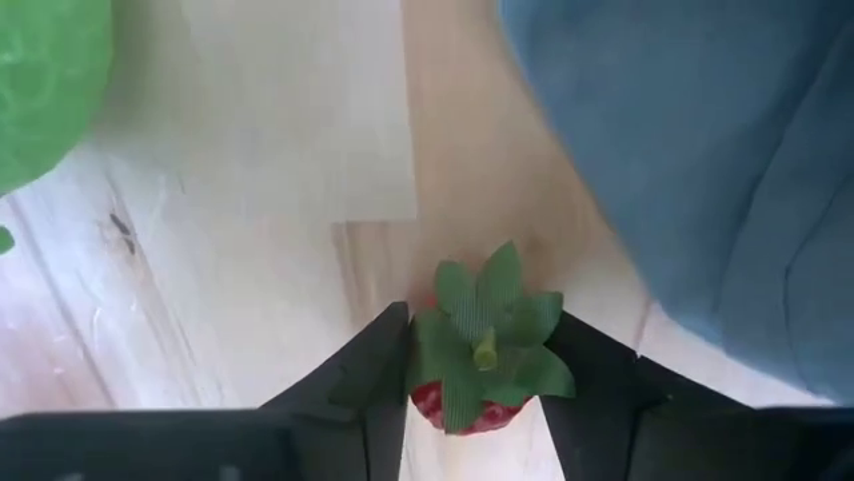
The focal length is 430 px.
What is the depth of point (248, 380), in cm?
12.3
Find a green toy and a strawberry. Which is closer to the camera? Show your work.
Green toy: at (55, 31), depth: about 6.4 cm
Strawberry: at (485, 366), depth: about 8.5 cm
Comparison: 6.4 < 8.5
Closer: green toy
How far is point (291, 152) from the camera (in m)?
0.097
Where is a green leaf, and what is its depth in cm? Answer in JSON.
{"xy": [455, 281], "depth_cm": 9.4}
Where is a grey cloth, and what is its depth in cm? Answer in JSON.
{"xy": [691, 88], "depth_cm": 8.1}
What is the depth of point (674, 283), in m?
0.105
